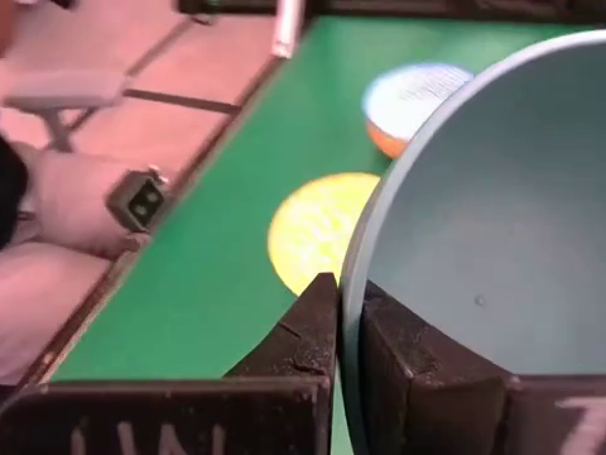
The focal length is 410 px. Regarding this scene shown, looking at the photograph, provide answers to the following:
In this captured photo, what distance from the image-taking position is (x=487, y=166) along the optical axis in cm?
12.9

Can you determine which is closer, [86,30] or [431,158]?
[431,158]

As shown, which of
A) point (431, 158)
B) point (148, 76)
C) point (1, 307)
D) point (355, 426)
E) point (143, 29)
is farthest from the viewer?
point (143, 29)

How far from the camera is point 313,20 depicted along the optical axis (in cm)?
65.4

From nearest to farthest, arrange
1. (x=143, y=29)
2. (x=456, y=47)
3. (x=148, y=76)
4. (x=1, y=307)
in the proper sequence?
(x=456, y=47) < (x=1, y=307) < (x=148, y=76) < (x=143, y=29)

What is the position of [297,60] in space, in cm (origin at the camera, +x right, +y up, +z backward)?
(-0.8, 23.9, -58.9)

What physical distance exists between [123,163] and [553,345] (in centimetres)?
77.4

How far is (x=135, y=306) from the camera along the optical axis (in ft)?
1.224

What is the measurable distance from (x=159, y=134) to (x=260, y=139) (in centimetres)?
175.9

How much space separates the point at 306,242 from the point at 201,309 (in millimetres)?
115

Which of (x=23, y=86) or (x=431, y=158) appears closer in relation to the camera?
(x=431, y=158)

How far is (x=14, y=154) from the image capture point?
2.318 feet

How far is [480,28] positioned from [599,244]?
51.6 centimetres

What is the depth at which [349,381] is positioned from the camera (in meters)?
0.088

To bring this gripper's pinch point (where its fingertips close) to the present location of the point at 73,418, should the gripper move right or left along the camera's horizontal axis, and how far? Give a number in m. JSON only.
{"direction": "left", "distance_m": 0.032}

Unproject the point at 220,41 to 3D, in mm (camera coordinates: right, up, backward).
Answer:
(-516, 1165, -2583)

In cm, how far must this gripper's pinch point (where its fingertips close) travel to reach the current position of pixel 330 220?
22.2

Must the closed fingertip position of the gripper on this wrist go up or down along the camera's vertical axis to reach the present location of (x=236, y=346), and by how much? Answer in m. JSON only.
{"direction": "down", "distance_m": 0.077}

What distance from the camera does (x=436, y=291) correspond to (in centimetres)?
13.5

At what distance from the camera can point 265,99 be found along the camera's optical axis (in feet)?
1.774

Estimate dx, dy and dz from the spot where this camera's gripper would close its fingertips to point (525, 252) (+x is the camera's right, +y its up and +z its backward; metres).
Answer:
(0.065, 0.010, -0.033)

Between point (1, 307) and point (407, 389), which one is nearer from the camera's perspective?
point (407, 389)

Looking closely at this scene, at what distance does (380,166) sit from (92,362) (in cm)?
32.0

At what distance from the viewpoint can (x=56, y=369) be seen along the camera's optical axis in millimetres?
348

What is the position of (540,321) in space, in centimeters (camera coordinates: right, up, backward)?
(8.4, -3.3, -14.4)

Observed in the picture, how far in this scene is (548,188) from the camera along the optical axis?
0.450ft

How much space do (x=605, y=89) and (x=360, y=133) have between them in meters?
0.357
